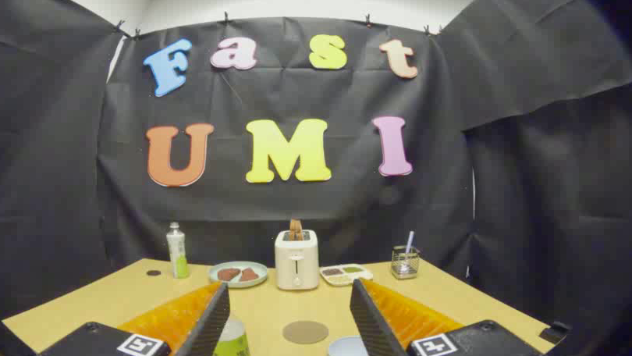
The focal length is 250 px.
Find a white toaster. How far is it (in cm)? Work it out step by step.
Location: (298, 271)
Edge pixels: (276, 260), (318, 259)
Span in the image = sqrt((318 - 276)^2 + (260 - 259)^2) = 42 px
Real span ≈ 11.6 cm
Depth = focal length * real span / span in the image = 250 * 11.6 / 42 = 69.0 cm
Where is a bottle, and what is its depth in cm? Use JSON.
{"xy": [176, 238], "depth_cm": 72.4}
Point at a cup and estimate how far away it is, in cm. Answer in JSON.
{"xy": [232, 355], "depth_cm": 23.8}
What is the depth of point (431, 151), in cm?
101.2
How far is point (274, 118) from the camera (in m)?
1.04
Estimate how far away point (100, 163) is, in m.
0.91
